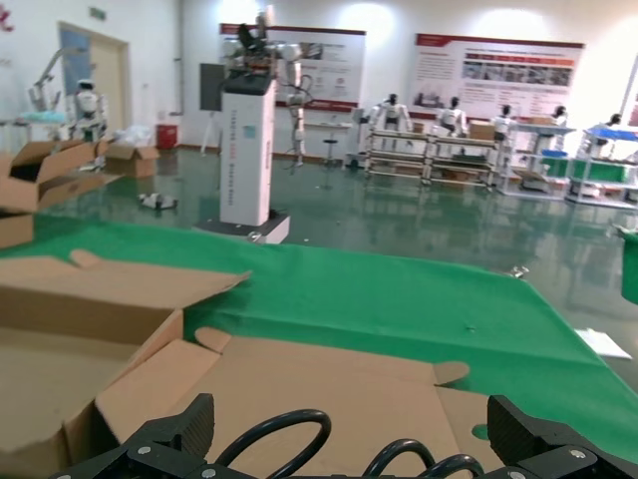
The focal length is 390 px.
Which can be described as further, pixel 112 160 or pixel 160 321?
pixel 112 160

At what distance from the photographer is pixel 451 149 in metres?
6.339

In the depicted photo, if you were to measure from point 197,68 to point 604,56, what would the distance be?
653.2 centimetres

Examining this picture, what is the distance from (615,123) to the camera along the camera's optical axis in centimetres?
546.5

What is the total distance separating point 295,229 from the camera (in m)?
3.791

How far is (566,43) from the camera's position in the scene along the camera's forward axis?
584.2 cm

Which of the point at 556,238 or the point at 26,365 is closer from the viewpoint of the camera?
the point at 26,365

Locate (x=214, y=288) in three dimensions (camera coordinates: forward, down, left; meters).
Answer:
(0.574, 0.069, 0.156)

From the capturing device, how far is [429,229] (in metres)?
4.147

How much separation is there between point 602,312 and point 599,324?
0.734 feet

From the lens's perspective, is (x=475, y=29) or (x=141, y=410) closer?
(x=141, y=410)

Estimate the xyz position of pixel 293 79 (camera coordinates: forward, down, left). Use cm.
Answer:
(269.9, -112.6, 19.1)

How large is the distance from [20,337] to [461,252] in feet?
11.450

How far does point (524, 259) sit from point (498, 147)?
3.148 meters

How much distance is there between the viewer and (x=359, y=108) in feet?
21.868

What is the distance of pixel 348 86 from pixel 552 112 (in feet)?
10.788

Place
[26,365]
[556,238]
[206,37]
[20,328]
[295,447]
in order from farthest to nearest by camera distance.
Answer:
[206,37] → [556,238] → [20,328] → [26,365] → [295,447]

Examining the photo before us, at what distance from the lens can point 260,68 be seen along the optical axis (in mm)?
2571

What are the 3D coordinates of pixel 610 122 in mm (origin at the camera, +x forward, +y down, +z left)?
(5513, -1708, -4134)

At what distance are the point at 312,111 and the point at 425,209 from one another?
10.116ft

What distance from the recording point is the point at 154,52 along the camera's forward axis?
21.424 ft

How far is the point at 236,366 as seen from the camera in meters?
0.417

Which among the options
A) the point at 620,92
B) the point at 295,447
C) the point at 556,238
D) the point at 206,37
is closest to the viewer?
the point at 295,447
